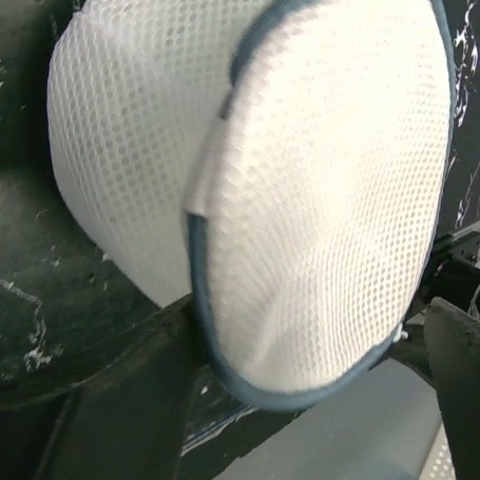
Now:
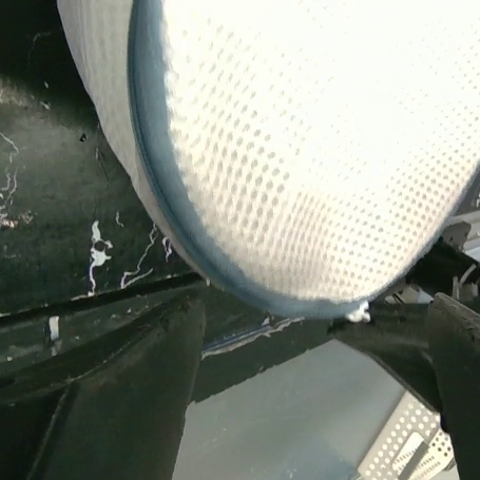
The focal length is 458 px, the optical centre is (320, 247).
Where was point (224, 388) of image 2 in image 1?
[264, 440]
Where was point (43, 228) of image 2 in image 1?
[74, 354]
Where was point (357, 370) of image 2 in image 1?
[394, 392]
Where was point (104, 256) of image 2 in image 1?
hidden
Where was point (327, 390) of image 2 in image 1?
[368, 417]
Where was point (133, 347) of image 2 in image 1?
on the gripper
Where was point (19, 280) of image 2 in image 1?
hidden
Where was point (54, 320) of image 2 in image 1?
hidden
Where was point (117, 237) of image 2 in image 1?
hidden
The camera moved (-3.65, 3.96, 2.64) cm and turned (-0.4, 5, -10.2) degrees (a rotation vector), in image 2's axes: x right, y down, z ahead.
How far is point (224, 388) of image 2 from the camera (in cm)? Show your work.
Same point in image 1: (264, 440)
Lens distortion: small
Corrected for the turn = (264, 440) rotated by (0.4, -5, 10.2) degrees = (190, 423)
Disparity in y = 423 - 388 = 35 px
Pixels from centre = 423 - 247 = 176 px
Depth = (focal length * move down - pixels from centre * move ahead) / disparity = (458 * 3.96 - 176 * 2.64) / 35 = (1813.68 - 464.64) / 35 = 1349.04 / 35 = 38.5 cm
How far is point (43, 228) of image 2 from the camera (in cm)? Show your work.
Same point in image 1: (74, 354)
Lens distortion: small
Corrected for the turn = (74, 354) rotated by (0.4, -5, 10.2) degrees = (4, 305)
Disparity in y = 305 - 228 = 77 px
Pixels from centre = 305 - 247 = 58 px
Depth = (focal length * move down - pixels from centre * move ahead) / disparity = (458 * 3.96 - 58 * 2.64) / 77 = (1813.68 - 153.12) / 77 = 1660.56 / 77 = 21.6 cm
